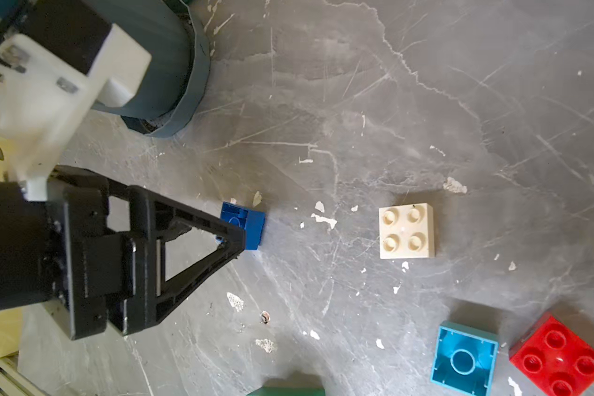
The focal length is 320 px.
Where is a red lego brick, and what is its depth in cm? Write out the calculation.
Position in the image: (556, 360)
Opposite edges: (535, 384), (578, 337)
Span in pixels = √((578 - 535)² + (384 - 337)²) = 64 px
True span ≈ 3.1 cm
Distance from the camera = focal length × true span / span in pixels = 320 × 3.1 / 64 = 15.5 cm
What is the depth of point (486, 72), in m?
0.205
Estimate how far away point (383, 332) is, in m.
0.226
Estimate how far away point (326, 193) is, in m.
0.253
